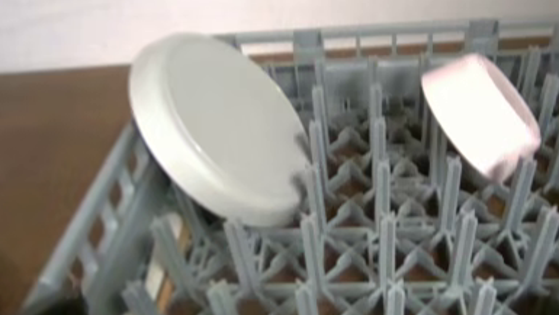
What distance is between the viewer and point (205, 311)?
1.180 ft

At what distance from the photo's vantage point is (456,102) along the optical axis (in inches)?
14.67

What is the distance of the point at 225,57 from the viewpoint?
1.377ft

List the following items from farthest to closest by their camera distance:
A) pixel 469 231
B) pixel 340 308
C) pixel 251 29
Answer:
1. pixel 251 29
2. pixel 340 308
3. pixel 469 231

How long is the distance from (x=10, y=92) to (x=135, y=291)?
0.55 meters

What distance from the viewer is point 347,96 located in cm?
54.7

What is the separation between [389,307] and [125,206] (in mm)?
232

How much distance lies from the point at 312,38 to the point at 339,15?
16.4cm

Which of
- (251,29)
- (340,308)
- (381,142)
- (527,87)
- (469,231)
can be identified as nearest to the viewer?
(469,231)

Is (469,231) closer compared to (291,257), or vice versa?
(469,231)

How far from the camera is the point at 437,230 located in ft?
1.28

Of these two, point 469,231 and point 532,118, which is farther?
point 532,118

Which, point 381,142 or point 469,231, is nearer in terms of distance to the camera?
point 469,231

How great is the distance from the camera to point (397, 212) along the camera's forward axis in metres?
0.43

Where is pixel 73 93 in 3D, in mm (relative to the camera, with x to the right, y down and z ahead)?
(-291, -91, 685)

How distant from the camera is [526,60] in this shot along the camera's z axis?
0.46 meters

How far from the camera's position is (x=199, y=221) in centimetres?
41.5

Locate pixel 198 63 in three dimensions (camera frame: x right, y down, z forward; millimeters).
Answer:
(-65, -77, 385)

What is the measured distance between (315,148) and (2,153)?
415 mm

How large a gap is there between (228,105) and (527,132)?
0.795 ft

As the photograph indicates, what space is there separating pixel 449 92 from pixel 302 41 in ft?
0.65

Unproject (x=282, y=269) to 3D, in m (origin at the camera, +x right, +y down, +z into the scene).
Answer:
(0.003, 0.092, 0.394)

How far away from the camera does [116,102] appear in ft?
2.13
